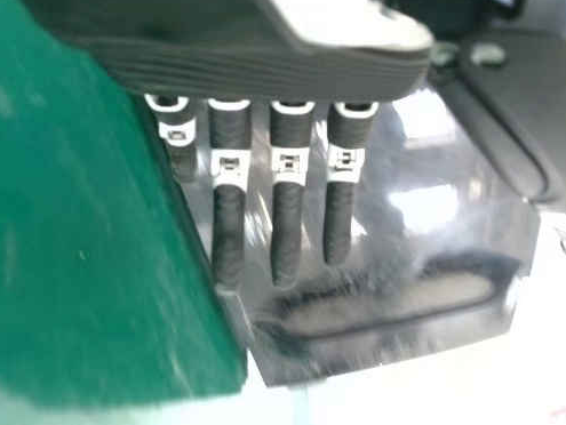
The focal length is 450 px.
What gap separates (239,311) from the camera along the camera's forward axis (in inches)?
12.79

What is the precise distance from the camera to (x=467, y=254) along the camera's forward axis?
0.32 meters

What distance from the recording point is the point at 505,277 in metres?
0.34

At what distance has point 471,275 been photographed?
0.33m

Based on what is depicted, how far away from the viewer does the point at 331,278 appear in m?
0.32
